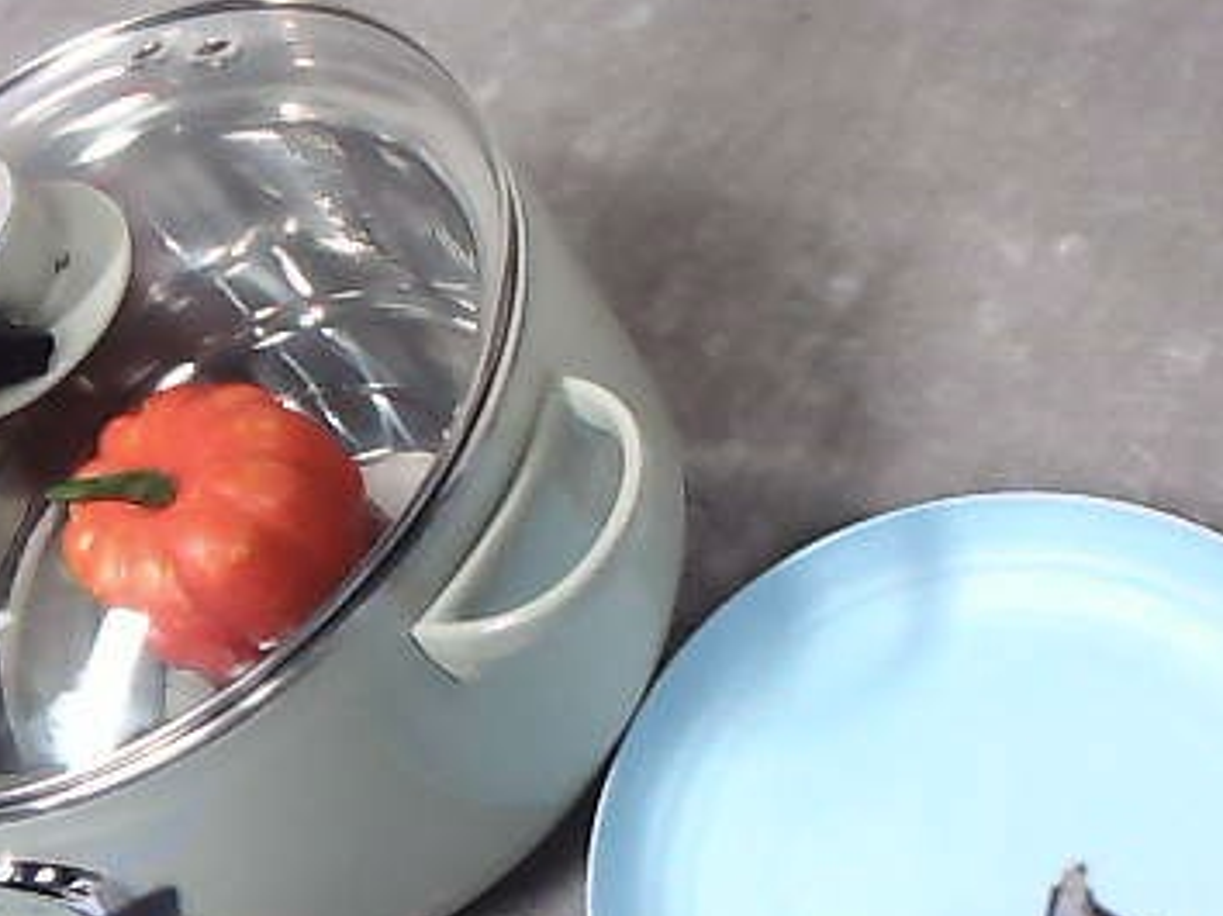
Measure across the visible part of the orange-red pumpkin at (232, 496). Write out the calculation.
Real size ≈ 6.7 cm
Opposite edges: (133, 605), (305, 417)
Size in pixels = sqrt((305 - 133)^2 + (605 - 417)^2) = 255 px
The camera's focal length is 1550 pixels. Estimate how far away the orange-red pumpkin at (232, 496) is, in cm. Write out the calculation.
Distance = focal length * real size / size in pixels = 1550 * 6.7 / 255 = 40.7 cm
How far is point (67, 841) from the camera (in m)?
0.342
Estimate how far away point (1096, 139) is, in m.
0.488
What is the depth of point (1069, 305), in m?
0.463
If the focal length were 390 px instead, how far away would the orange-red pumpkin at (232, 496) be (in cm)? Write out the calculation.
Distance = focal length * real size / size in pixels = 390 * 6.7 / 255 = 10.2 cm
